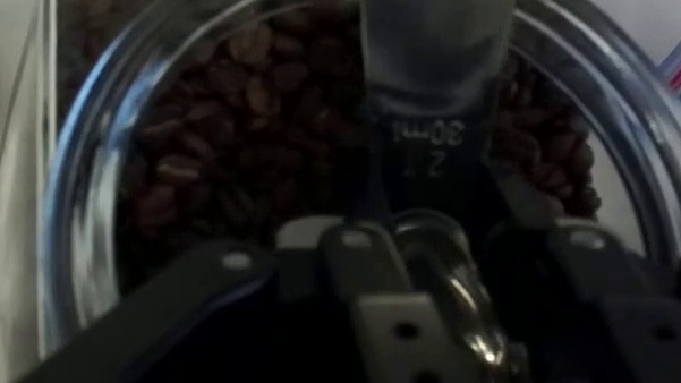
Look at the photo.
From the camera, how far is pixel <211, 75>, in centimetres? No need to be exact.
19 centimetres
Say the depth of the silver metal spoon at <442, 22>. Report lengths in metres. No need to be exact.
0.16 metres
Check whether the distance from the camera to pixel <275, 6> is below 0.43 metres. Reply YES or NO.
YES
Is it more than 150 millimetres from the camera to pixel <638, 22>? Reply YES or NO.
YES
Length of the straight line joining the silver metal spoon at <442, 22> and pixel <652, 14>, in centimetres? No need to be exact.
20 centimetres
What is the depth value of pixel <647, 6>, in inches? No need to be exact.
13 inches
